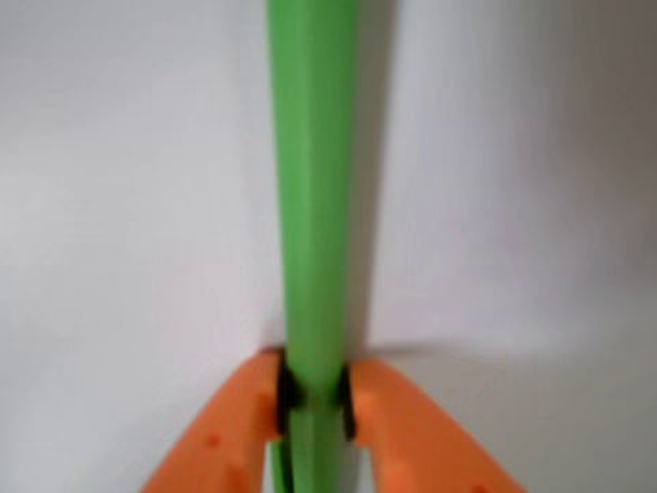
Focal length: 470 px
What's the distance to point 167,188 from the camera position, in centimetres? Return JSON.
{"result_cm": 10.7}
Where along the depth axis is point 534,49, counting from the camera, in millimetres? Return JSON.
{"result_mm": 86}
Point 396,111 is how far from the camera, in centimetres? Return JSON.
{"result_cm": 9.2}
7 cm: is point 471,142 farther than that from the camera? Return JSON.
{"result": true}
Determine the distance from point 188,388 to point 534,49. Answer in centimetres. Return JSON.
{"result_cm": 12.6}
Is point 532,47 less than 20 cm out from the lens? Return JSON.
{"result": true}
